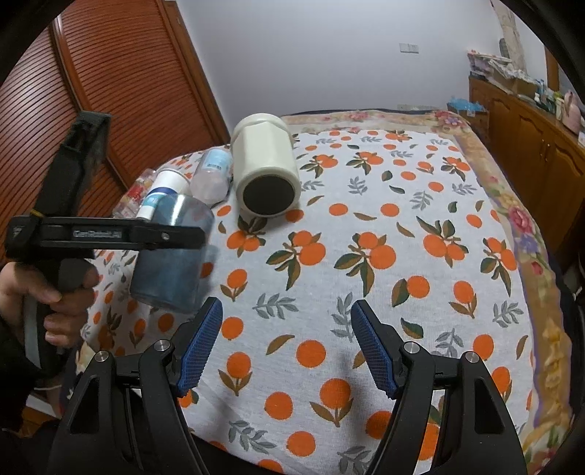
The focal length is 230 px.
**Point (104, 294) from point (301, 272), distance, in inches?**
11.3

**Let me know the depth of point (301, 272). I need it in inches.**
7.8

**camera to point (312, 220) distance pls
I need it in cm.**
23.7

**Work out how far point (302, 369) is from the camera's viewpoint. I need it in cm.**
14.0

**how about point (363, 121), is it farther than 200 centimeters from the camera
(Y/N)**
N.

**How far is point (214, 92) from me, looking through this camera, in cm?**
196.0

